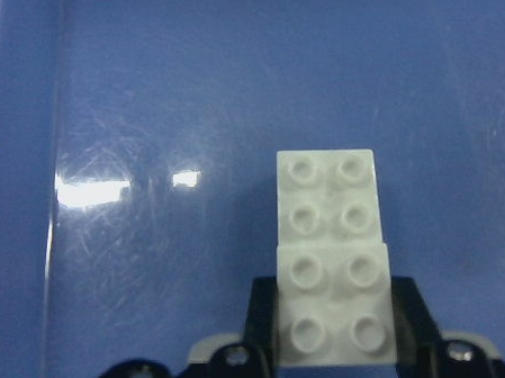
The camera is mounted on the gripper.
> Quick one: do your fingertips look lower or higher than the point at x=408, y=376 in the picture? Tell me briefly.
In the picture, the fingertips appear higher than the point at x=408, y=376.
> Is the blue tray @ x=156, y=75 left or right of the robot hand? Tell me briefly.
The blue tray @ x=156, y=75? left.
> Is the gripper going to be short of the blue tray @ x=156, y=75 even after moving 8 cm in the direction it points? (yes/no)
no
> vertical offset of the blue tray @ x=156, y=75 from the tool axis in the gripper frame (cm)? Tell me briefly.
7.2 cm up.
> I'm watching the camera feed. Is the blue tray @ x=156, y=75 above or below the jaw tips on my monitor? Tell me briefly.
In the picture, the blue tray @ x=156, y=75 is above the jaw tips.
